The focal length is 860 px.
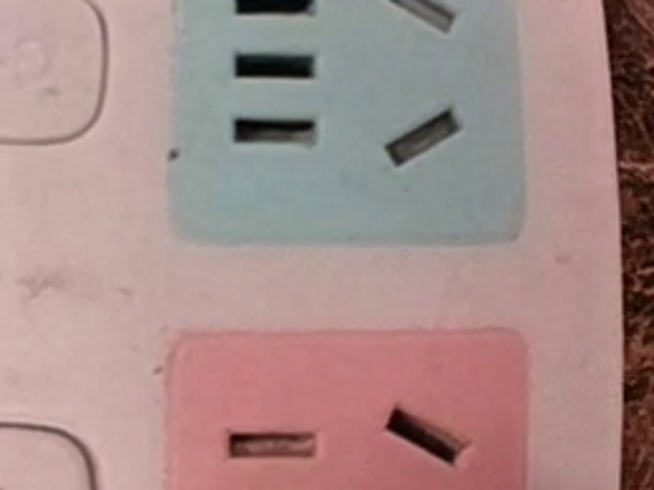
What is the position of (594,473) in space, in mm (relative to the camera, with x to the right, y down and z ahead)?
(26, 23, 81)

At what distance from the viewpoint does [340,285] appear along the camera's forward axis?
0.08 metres

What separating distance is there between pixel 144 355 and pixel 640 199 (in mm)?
95

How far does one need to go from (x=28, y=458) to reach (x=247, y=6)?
4.7cm

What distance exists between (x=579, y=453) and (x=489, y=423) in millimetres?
10

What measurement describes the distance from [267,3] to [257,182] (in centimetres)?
1.7

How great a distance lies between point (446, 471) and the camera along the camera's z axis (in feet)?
0.26

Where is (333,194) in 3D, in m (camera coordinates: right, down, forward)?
(0.001, -0.005, 0.079)

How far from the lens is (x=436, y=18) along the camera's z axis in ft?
0.27

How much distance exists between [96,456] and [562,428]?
0.04m

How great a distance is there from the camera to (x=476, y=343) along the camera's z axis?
8.0 centimetres

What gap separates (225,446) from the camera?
7.6 centimetres

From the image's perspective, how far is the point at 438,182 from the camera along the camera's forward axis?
0.08 meters

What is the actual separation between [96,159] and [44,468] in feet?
0.10

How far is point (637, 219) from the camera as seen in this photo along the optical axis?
0.454 ft

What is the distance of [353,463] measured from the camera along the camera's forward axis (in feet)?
0.25

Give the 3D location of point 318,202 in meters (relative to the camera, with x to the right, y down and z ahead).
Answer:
(-0.001, -0.004, 0.078)

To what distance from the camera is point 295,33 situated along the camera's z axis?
0.08m
